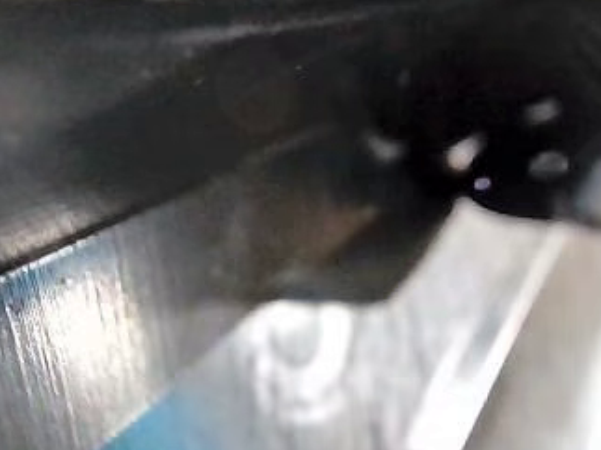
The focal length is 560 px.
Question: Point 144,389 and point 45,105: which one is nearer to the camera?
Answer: Point 45,105.

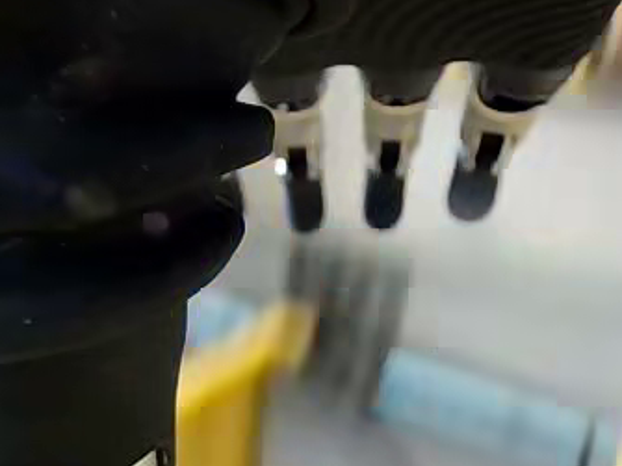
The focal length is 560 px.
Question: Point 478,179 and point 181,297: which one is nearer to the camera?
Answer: Point 181,297.

